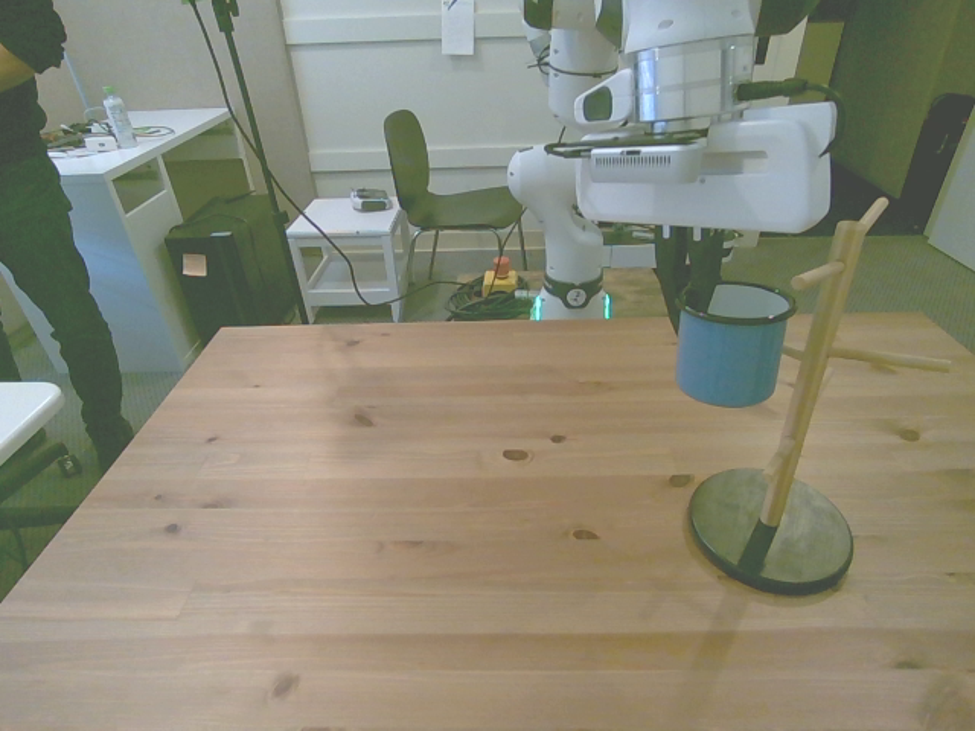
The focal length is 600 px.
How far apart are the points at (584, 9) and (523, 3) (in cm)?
8.3
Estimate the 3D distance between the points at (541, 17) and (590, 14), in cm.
6.5
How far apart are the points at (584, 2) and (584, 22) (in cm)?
3.1
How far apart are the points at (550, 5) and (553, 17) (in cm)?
1.9
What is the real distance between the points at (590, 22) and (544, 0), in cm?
7.2
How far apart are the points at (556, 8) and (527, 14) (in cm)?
4.2
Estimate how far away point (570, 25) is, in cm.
82.4
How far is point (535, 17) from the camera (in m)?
0.812
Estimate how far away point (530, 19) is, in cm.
81.7
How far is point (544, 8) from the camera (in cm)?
79.5
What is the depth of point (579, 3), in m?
0.788
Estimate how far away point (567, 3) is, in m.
0.789
